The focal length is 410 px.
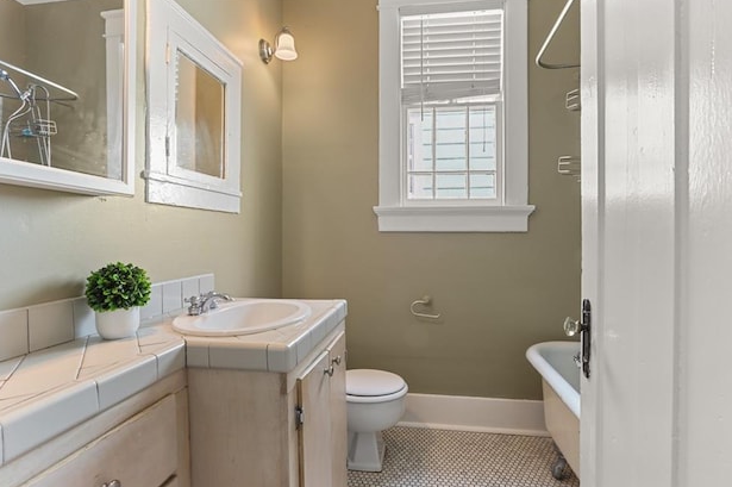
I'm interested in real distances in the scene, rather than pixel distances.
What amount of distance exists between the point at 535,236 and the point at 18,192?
7.53ft

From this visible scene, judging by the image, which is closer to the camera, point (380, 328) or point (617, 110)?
point (617, 110)

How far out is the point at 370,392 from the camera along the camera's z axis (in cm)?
195

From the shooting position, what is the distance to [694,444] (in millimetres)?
509

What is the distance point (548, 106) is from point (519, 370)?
5.12 ft

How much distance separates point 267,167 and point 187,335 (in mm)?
1486

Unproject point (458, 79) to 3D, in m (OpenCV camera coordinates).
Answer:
(0.57, -1.00, 2.47)

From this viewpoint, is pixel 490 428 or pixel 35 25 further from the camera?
pixel 490 428

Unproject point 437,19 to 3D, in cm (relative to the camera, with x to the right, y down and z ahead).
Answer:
(44, -137, 248)

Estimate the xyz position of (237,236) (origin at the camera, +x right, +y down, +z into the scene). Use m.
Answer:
(-0.65, -0.04, 2.07)

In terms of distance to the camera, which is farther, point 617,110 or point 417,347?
point 417,347

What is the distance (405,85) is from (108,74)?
67.4 inches

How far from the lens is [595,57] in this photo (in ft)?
2.76

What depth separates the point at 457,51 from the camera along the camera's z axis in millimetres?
2458

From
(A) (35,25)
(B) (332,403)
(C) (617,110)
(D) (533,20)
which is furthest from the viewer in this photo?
(D) (533,20)

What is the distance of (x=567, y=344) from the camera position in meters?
2.23

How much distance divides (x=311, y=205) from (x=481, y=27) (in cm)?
148

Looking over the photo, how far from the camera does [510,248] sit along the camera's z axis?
2397mm

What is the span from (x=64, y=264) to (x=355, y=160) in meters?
1.72

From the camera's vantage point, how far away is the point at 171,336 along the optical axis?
1.12 metres

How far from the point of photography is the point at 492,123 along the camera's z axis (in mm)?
2456

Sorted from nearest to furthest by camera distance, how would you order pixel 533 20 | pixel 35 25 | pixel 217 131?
1. pixel 35 25
2. pixel 217 131
3. pixel 533 20

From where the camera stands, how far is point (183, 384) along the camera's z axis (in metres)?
1.03
